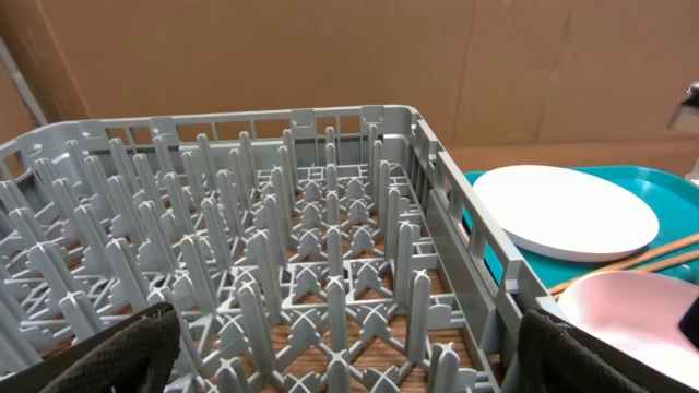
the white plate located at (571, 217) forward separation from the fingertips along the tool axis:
28cm
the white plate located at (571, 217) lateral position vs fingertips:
Right: 25cm
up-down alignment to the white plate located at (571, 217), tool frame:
Down: 12cm
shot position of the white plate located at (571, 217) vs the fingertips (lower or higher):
Higher
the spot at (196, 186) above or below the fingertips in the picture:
Above
